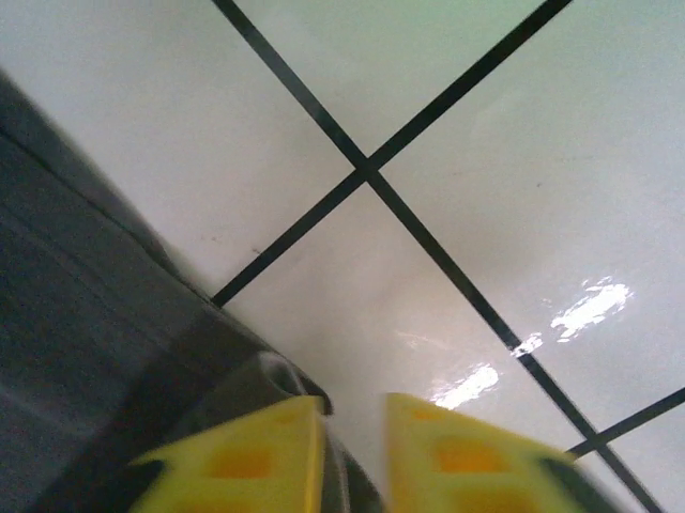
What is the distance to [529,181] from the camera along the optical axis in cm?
10.3

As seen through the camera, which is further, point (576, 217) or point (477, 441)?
point (576, 217)

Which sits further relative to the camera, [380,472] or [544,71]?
[380,472]

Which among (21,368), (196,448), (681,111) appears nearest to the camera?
(196,448)

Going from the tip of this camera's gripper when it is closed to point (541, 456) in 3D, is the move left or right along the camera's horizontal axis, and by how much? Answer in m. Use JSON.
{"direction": "right", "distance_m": 0.028}

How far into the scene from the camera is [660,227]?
10.2cm

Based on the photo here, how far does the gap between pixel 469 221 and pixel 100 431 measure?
117mm

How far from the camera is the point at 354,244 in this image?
113 mm

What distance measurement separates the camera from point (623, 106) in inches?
3.77

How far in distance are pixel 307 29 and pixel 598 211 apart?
0.083 m

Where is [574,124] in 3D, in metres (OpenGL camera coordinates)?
(0.054, 0.032, -0.098)

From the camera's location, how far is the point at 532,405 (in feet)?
0.389

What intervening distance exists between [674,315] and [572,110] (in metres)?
0.059

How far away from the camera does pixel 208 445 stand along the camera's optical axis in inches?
2.70

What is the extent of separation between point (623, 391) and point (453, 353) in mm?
47

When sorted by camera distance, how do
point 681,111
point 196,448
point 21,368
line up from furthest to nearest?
point 21,368, point 681,111, point 196,448

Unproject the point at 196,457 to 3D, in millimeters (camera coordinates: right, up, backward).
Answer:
(-23, -31, -65)

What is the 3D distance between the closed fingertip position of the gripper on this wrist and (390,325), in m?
0.032

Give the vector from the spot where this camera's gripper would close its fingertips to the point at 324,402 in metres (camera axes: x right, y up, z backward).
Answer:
(-0.007, -0.008, -0.034)

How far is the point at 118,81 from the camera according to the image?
11.1cm

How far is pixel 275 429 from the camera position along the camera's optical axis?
0.074 m

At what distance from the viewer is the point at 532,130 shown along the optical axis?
100 millimetres

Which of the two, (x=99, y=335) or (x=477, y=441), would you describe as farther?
(x=99, y=335)

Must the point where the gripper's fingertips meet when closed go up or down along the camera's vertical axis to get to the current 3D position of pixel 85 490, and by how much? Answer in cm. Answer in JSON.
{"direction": "down", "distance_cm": 3.2}

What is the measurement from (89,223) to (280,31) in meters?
0.070

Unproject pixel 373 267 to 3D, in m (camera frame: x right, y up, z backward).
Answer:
(0.008, -0.002, -0.115)

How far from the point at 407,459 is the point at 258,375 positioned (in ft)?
0.169
